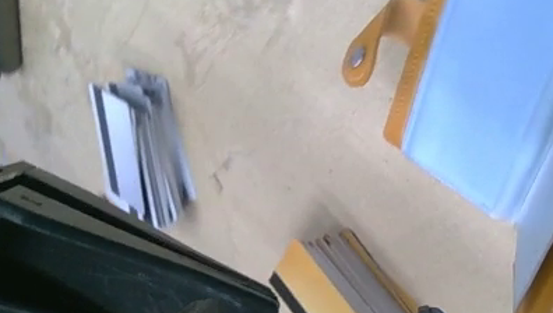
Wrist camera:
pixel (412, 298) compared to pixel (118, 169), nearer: pixel (412, 298)
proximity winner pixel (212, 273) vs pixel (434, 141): pixel (212, 273)
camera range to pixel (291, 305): 13.4 inches
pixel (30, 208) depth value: 5.8 inches
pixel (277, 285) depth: 13.6 inches
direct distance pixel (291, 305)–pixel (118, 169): 7.3 inches
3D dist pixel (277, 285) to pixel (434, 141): 5.6 inches
